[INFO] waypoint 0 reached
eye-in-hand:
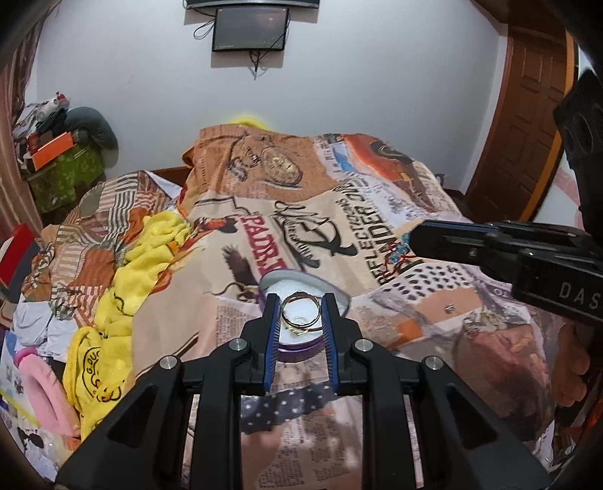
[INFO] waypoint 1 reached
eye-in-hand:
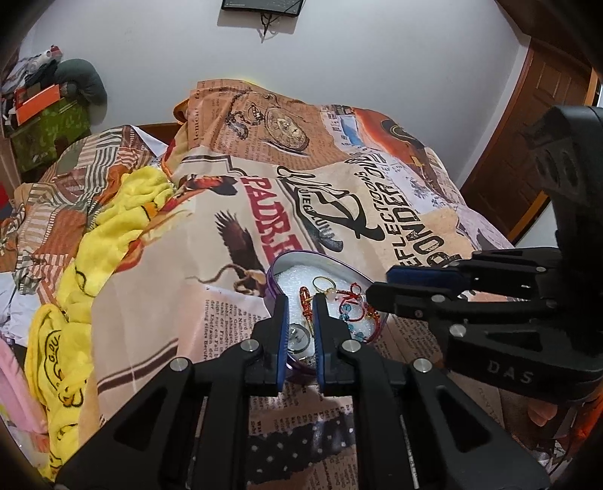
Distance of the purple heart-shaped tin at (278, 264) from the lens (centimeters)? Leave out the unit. 17.7
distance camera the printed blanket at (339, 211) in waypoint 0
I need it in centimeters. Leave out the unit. 39.5
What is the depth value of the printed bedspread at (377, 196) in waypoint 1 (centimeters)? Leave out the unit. 31.9
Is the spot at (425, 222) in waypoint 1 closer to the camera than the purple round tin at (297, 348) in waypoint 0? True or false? False
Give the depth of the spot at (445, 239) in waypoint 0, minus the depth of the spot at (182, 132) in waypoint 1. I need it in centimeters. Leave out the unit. -37.0
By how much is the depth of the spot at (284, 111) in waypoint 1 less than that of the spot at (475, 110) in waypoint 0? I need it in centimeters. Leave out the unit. 82.7
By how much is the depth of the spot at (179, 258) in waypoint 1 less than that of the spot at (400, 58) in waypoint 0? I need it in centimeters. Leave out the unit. 91.3
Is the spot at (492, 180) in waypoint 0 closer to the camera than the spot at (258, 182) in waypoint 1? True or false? False
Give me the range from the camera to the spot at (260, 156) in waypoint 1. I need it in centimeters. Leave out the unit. 42.8
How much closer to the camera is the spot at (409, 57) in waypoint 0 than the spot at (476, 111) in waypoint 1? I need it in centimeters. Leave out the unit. 25.1
